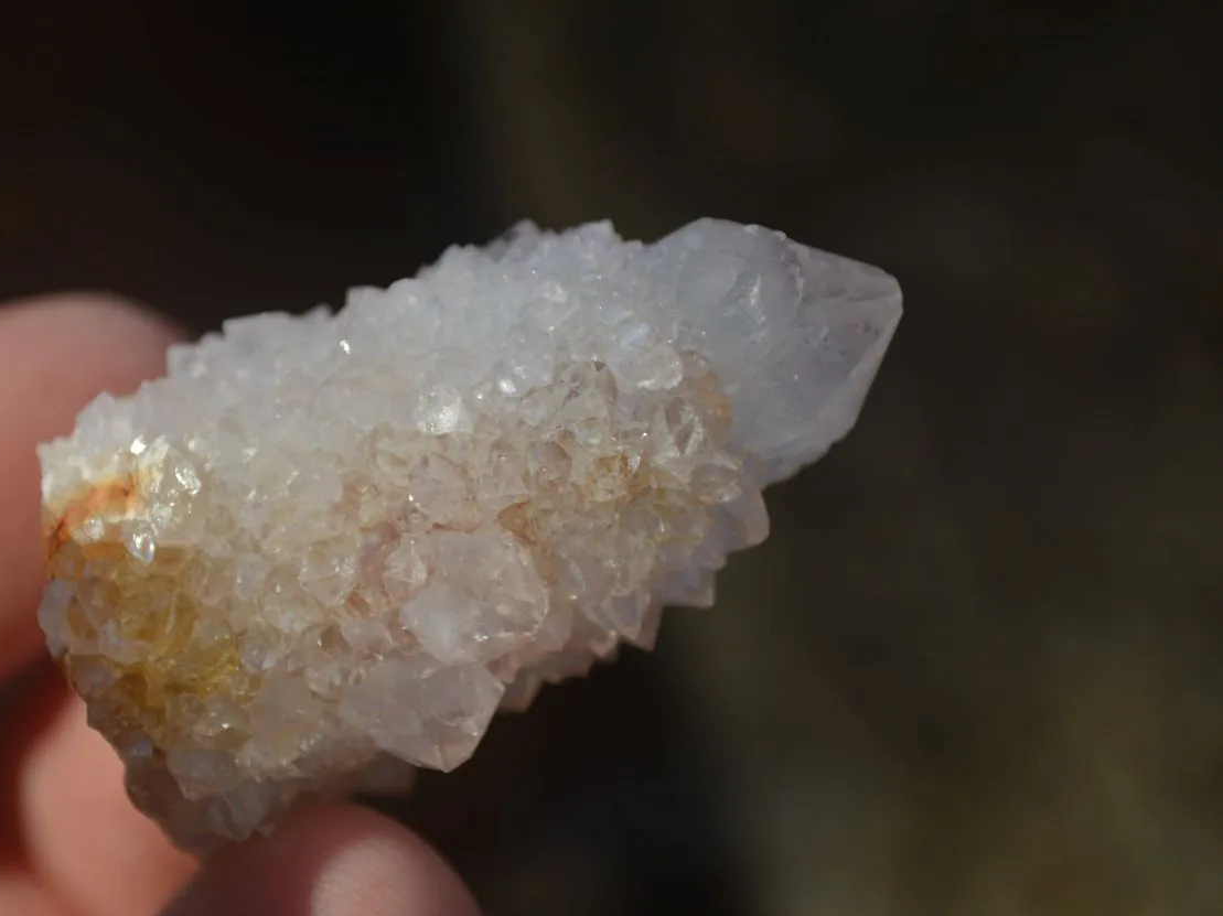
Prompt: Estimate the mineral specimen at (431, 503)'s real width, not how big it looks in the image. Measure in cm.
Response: Somewhere near 2.0 centimetres.

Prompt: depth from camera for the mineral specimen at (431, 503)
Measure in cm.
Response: 8.5 centimetres, roughly.

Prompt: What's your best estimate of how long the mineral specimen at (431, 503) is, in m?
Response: Estimated 0.043 metres.

